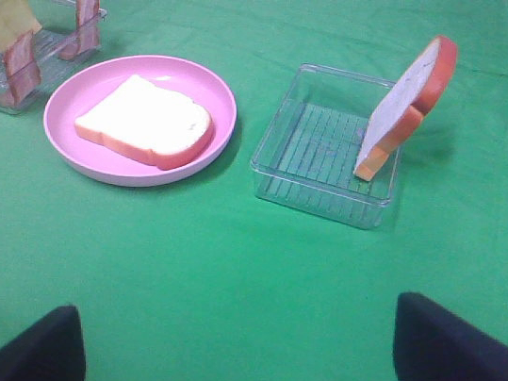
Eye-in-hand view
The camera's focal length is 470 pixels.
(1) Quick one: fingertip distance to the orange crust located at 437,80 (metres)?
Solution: 0.368
